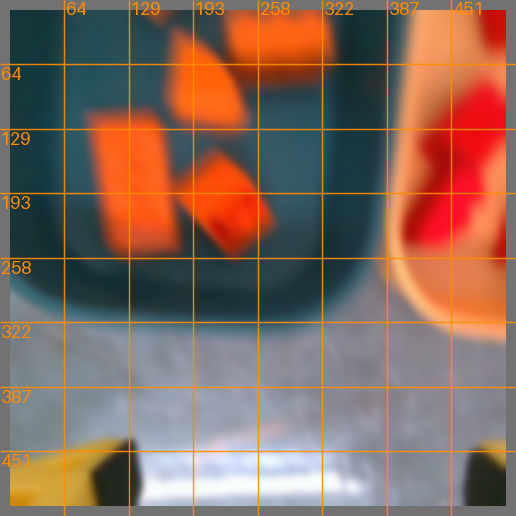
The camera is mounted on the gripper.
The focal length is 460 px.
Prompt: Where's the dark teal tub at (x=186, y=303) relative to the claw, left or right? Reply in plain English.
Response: Hmm, left.

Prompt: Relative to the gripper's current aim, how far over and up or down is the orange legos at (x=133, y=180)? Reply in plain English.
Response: About 8.4 centimetres left and 2.3 centimetres up.

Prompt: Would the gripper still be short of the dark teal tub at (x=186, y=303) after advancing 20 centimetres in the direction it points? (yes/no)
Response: no

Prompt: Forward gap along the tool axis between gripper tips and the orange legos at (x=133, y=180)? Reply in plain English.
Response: Close to 15.6 centimetres.

